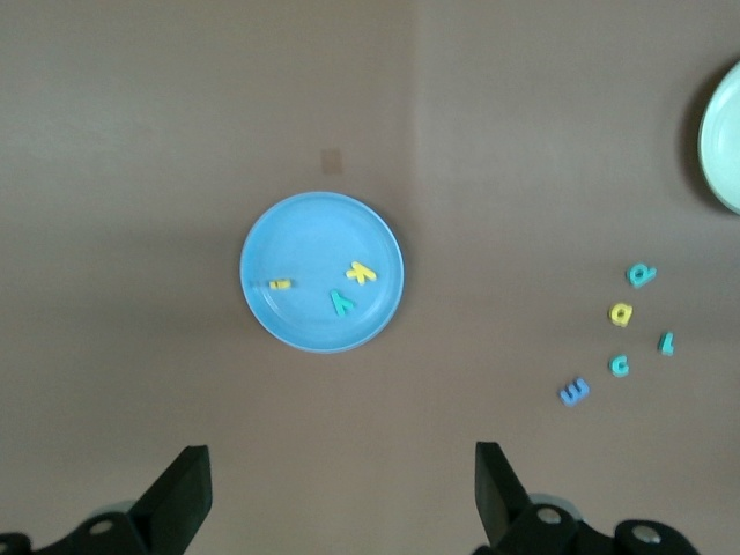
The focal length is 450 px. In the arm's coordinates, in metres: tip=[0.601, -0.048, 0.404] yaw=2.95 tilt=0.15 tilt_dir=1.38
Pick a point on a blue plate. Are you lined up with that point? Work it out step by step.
Blue plate: pixel (322, 263)
Going straight down, the gripper lands at: (364, 257)
Offset right in the picture ≈ -0.054 m
Offset up in the picture ≈ -0.005 m
Picture right, in the arm's axes = (cos(yaw), sin(yaw)) = (cos(2.95), sin(2.95)) = (-0.982, 0.190)
Picture up, in the arm's axes = (-sin(yaw), cos(yaw)) = (-0.190, -0.982)
Move = offset right × picture right + offset up × picture up = -0.054 × (-0.982, 0.190) + (-0.005) × (-0.190, -0.982) = (0.054, -0.005) m
New position = tip + move = (0.601, -0.048) + (0.054, -0.005) = (0.655, -0.053) m
Length of the move = √(0.054² + (-0.005)²) = 0.054 m
Lined up (within 0.02 m)? 0.054 ≥ 0.02, so no
